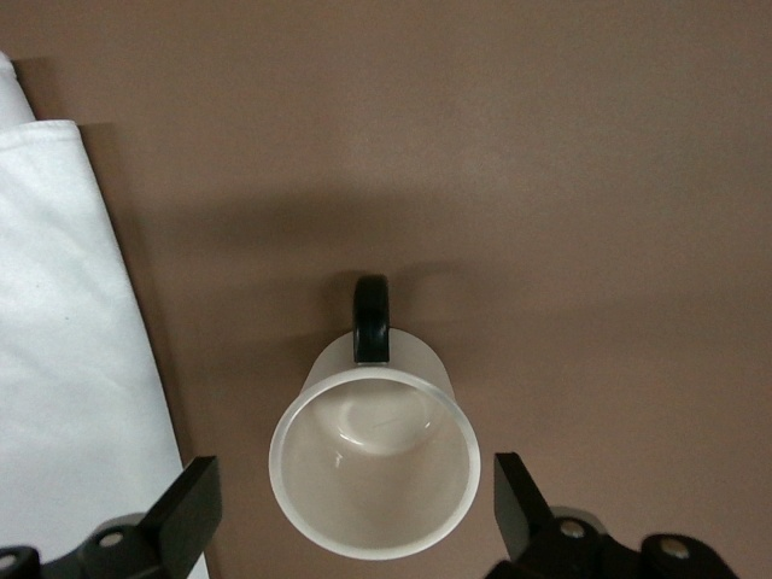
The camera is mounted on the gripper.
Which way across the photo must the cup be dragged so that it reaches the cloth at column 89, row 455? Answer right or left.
Left

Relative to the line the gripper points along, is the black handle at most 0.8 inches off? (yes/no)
No

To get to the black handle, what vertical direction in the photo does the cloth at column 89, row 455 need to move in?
Up

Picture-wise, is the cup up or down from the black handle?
Down

